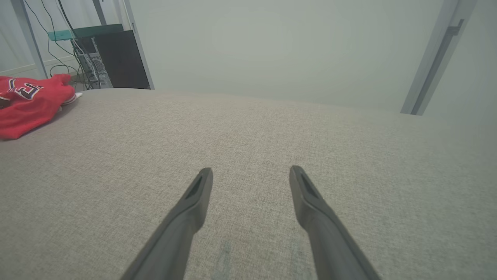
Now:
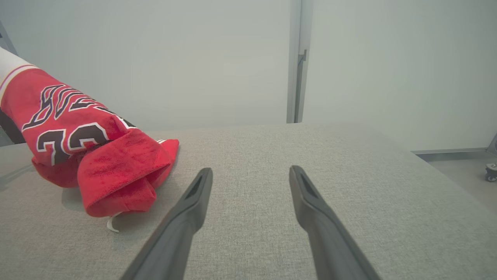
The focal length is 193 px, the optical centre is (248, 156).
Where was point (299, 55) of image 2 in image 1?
[450, 27]
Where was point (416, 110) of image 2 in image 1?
out of view
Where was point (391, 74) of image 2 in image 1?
out of view
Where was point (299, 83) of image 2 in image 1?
[437, 66]
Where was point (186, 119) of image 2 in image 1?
[275, 91]
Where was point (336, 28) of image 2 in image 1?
out of view
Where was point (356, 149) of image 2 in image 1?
out of view
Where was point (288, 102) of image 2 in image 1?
[411, 89]
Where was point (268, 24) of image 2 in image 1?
out of view
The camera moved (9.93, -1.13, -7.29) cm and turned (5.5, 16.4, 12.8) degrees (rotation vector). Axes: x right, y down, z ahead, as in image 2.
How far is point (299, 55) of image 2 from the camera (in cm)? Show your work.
Match in image 1: (450, 27)
Lens distortion: too large to triangulate
Depth ≈ 66.3 cm
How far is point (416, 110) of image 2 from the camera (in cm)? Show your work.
Match in image 1: out of view, so can't triangulate
Depth ≈ 75.9 cm
